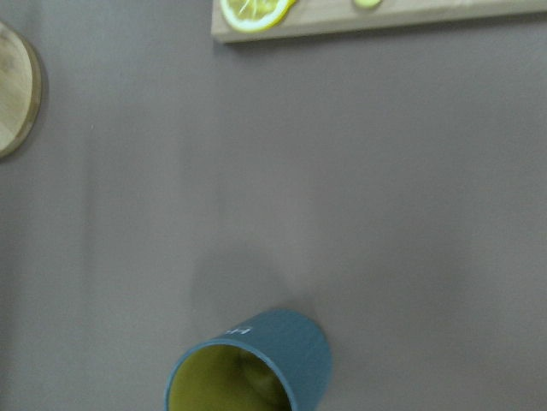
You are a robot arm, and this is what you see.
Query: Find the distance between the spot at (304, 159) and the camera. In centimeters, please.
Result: Somewhere near 30.5 cm.
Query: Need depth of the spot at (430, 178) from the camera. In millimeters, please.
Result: It's 274 mm away.
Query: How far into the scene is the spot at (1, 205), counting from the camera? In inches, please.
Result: The camera is 16.5 in from the spot at (1, 205).
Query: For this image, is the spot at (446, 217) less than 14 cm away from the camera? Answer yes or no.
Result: no
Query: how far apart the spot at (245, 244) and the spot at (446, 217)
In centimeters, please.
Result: Approximately 15.2 cm.
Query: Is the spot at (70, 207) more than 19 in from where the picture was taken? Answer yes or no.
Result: no
